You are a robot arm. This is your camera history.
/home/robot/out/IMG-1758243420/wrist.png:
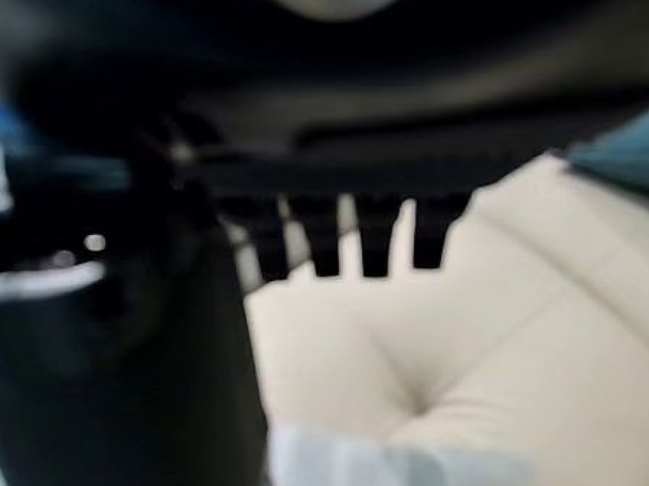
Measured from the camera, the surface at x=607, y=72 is 4.6 centimetres away.
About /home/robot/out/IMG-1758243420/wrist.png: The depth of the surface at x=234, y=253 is 7.6 centimetres.
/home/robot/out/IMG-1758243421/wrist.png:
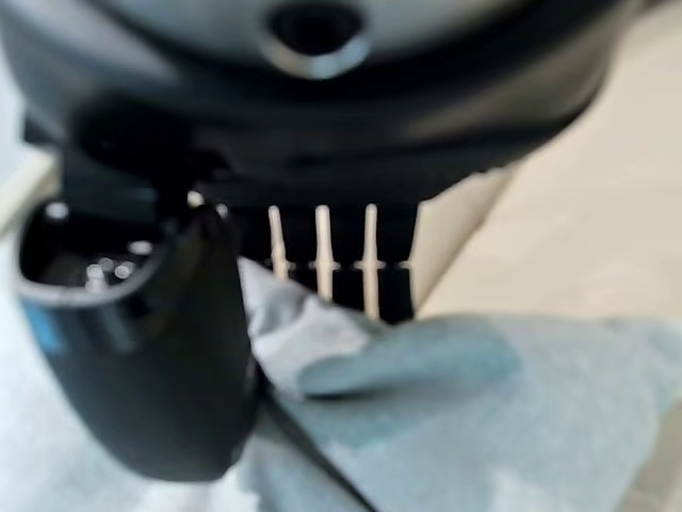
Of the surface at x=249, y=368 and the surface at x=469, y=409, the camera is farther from the surface at x=469, y=409.
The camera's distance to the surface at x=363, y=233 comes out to 11.0 centimetres.
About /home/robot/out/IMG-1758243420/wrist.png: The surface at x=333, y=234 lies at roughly 9.7 centimetres from the camera.
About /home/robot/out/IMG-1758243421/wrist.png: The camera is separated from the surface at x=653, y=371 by 11.6 centimetres.
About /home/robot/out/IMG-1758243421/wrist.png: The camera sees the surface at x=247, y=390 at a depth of 7.7 centimetres.
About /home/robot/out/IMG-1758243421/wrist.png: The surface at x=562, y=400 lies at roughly 10.8 centimetres from the camera.
